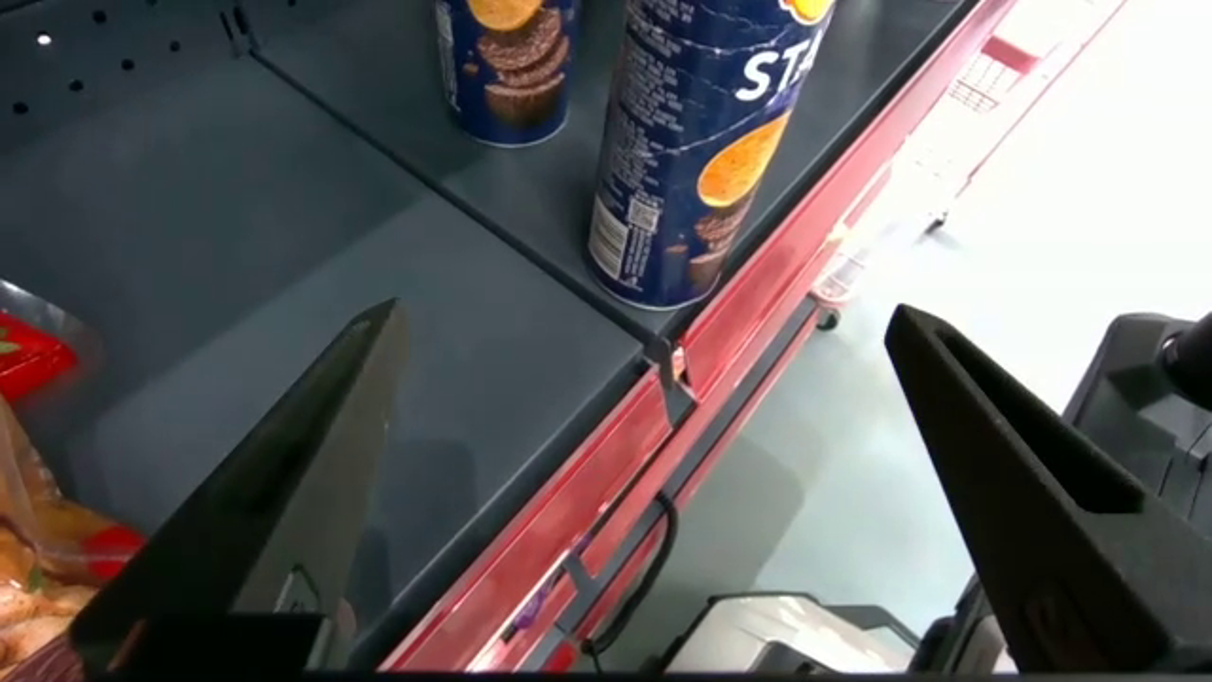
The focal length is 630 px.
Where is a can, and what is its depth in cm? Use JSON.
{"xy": [716, 57], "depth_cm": 19.0}
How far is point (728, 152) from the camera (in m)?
0.220
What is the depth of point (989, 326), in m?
1.601
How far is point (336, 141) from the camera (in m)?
0.327
